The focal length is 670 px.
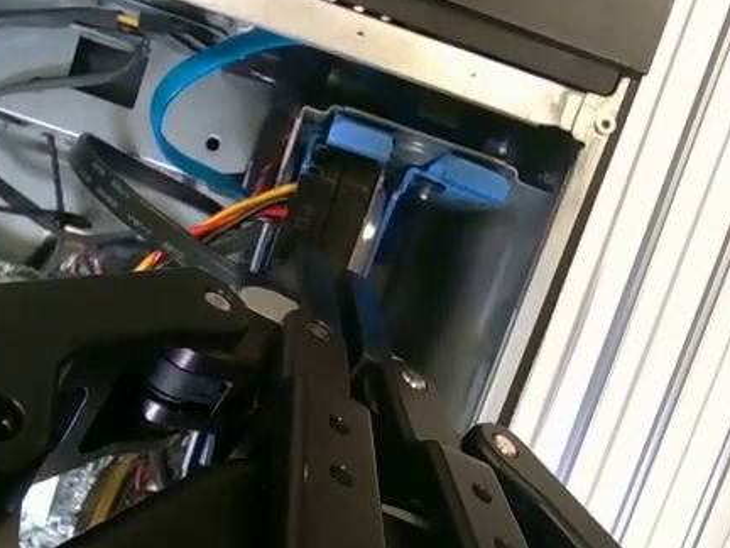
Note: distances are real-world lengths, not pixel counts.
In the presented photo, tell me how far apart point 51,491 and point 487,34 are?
0.279m

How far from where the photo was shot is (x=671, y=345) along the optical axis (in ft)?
1.186

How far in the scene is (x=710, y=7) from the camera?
0.353 metres

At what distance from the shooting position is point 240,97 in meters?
0.225

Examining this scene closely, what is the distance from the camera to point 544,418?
35.7 cm

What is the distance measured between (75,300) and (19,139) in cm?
26.1

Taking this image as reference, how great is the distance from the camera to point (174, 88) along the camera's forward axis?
6.77 inches

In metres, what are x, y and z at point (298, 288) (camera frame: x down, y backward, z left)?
(0.003, -0.139, 0.014)

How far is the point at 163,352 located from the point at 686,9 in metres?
0.346

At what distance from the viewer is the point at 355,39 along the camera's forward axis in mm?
161

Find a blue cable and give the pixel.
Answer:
(164, 97)

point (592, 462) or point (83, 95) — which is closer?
point (83, 95)

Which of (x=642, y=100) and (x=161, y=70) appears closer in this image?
(x=161, y=70)

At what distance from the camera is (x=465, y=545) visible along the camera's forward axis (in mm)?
80

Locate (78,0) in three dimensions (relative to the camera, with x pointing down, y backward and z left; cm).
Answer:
(-8.8, -21.3, 9.3)

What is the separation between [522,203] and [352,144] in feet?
0.171

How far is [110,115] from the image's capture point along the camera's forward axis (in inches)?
8.76
